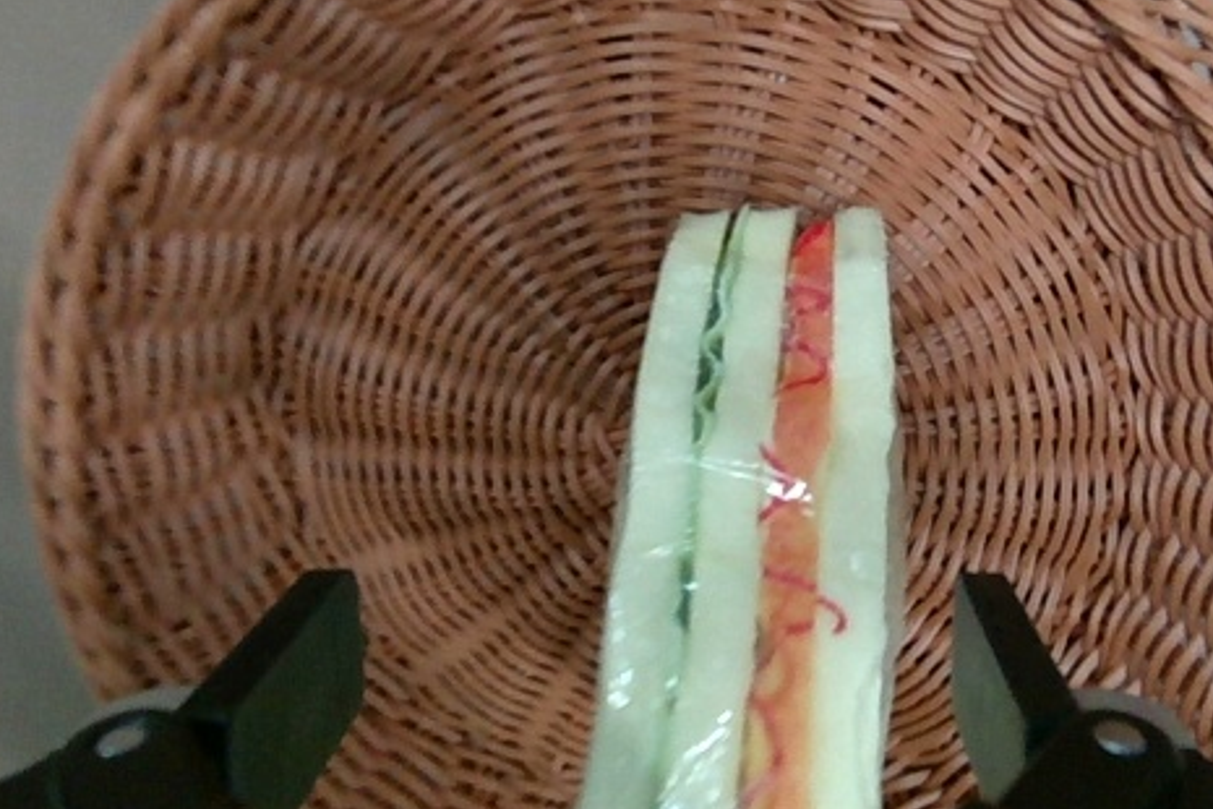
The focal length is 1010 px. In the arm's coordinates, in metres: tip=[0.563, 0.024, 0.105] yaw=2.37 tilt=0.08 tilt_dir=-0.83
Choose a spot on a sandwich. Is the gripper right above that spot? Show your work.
Sandwich: at (755, 541)
Where the gripper would land: (684, 526)
Error right in the picture ~ 0.014 m
Error up in the picture ~ -0.002 m
Picture right, in the arm's axes = (cos(yaw), sin(yaw)) = (cos(2.37), sin(2.37)) = (-0.717, 0.697)
Picture up, in the arm's axes = (-sin(yaw), cos(yaw)) = (-0.697, -0.717)
Move = error right * picture right + error up * picture up = 0.014 * (-0.717, 0.697) + (-0.002) * (-0.697, -0.717) = (-0.009, 0.011) m
Target = tip + move = (0.563, 0.024) + (-0.009, 0.011) = (0.554, 0.035) m
Distance to move = sqrt((-0.009)**2 + 0.011**2) = 0.014 m
Lined up (within 0.02 m)? 0.014 < 0.02, so yes
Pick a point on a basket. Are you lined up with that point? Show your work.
Basket: at (392, 147)
Where the gripper would land: (684, 526)
Error right in the picture ~ -0.080 m
Error up in the picture ~ 0.067 m
Picture right, in the arm's axes = (cos(yaw), sin(yaw)) = (cos(2.37), sin(2.37)) = (-0.717, 0.697)
Picture up, in the arm's axes = (-sin(yaw), cos(yaw)) = (-0.697, -0.717)
Move = error right * picture right + error up * picture up = -0.080 * (-0.717, 0.697) + 0.067 * (-0.697, -0.717) = (0.011, -0.104) m
Target = tip + move = (0.563, 0.024) + (0.011, -0.104) = (0.574, -0.080) m
Distance to move = sqrt(0.011**2 + (-0.104)**2) = 0.105 m
Lined up (within 0.02 m)? 0.105 >= 0.02, so no
